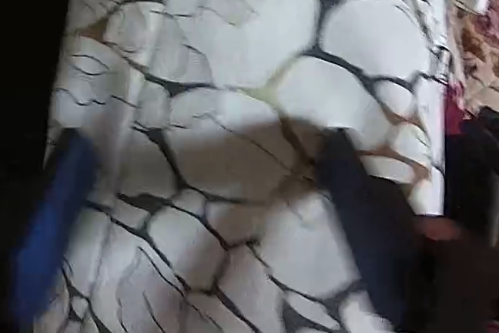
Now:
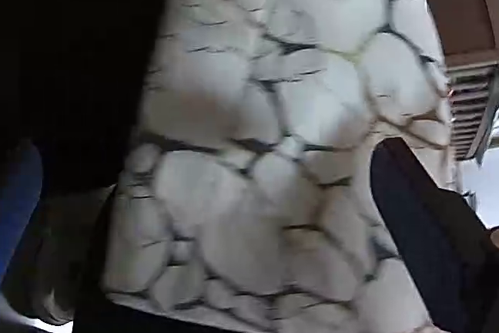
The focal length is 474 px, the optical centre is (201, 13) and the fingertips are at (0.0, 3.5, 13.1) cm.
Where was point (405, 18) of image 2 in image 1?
[343, 30]
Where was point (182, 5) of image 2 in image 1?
[71, 55]
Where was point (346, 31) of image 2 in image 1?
[255, 60]
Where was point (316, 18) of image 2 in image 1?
[210, 50]
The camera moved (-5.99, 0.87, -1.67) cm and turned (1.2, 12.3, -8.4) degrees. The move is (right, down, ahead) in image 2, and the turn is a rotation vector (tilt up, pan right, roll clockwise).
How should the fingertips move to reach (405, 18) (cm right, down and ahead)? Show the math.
Match in image 1: (343, 30)
Lens distortion: noticeable, but triangulation still works here
Without the rotation = (343, 30) rotated by (-1.2, -12.3, 8.4) degrees = (233, 52)
Disparity in x = 233 − 405 = -172 px
Pixels from centre = 233 − 201 = 32 px
Depth = (focal length × move right − pixels from centre × move ahead) / disparity = (474 × (-5.99) − 32 × (-1.67)) / (-172) = (-2839.26 − (-53.44)) / (-172) = -2785.82 / (-172) = 16.2 cm
Right of the camera ≈ 7.5 cm
Down from the camera ≈ 0.2 cm
From the fingertips = (right, down, depth) − fingertips = (7.5, 0.2, 16.2) − (0.0, 3.5, 13.1) = (7.5, -3.3, 3.1) cm
Between the fingers? no
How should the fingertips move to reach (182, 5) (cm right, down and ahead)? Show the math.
Match in image 1: (71, 55)
Lens distortion: small
Without the rotation = (71, 55) rotated by (-1.2, -12.3, 8.4) degrees = (-53, 40)
Disparity in x = -53 − 182 = -235 px
Pixels from centre = -53 − 201 = -254 px
Depth = (focal length × move right − pixels from centre × move ahead) / disparity = (474 × (-5.99) − (-254) × (-1.67)) / (-235) = (-2839.26 − 424.18) / (-235) = -3263.44 / (-235) = 13.9 cm
Right of the camera = (x − centre x) × depth / focal length = (182 − 201) × 13.9 / 474 = -0.6 cm
Down from the camera = (y − centre y) × depth / focal length = (5 − 13) × 13.9 / 474 = -0.2 cm
From the fingertips = (right, down, depth) − fingertips = (-0.6, -0.2, 13.9) − (0.0, 3.5, 13.1) = (-0.6, -3.7, 0.8) cm
Between the fingers? no
